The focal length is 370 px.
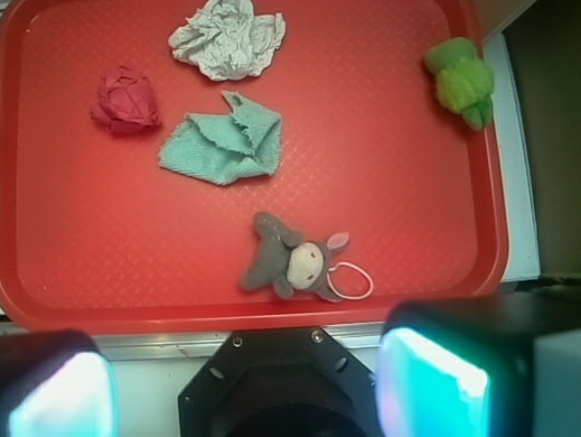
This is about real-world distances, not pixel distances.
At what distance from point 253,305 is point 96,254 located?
0.404ft

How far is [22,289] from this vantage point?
250 millimetres

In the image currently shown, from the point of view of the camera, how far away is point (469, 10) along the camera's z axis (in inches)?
12.09

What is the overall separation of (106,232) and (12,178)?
85 mm

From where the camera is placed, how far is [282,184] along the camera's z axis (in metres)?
0.282

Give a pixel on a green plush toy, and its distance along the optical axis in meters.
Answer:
(461,81), 0.281 meters

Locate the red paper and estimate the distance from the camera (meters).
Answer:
(127, 101), 0.240 meters

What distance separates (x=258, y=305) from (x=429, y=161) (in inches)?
6.80

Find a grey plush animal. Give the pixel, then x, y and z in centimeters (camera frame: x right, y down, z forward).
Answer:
[296, 261], at (0.4, 2.9, 24.6)

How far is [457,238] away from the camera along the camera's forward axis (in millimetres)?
295

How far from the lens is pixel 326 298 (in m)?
0.269

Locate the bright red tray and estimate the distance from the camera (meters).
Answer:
(391, 231), 0.289 meters

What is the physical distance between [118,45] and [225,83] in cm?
9.3

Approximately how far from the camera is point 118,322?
24.9 centimetres

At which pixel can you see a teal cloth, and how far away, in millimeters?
[225, 141], 257 millimeters

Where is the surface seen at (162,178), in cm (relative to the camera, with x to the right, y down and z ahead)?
(-9.6, -3.0, 27.2)

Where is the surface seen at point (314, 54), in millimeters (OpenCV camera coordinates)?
(19, -130, 296)

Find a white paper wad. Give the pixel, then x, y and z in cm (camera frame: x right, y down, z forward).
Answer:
[227,36], at (-4.5, -13.3, 26.5)

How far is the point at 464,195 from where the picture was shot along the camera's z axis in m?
0.299

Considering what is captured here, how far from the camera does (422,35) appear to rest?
310mm
